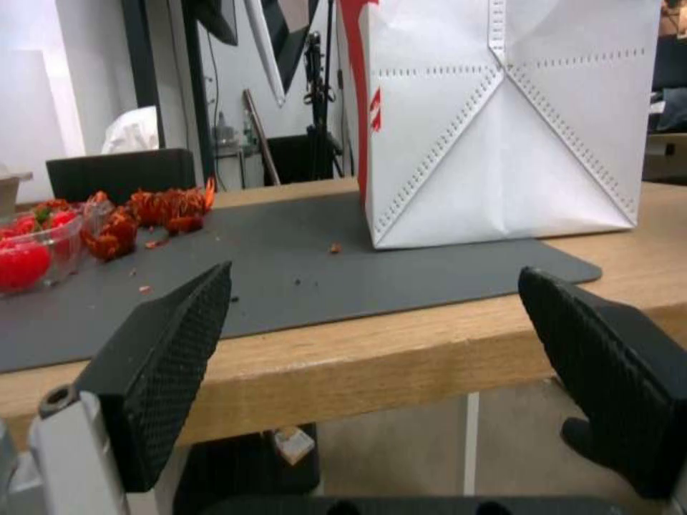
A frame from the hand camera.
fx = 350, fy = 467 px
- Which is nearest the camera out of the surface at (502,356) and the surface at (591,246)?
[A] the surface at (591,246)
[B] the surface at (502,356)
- B
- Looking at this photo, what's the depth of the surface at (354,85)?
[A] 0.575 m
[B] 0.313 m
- B
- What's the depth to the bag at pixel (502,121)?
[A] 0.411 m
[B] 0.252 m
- B
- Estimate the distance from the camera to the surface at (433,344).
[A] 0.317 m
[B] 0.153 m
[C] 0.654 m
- B
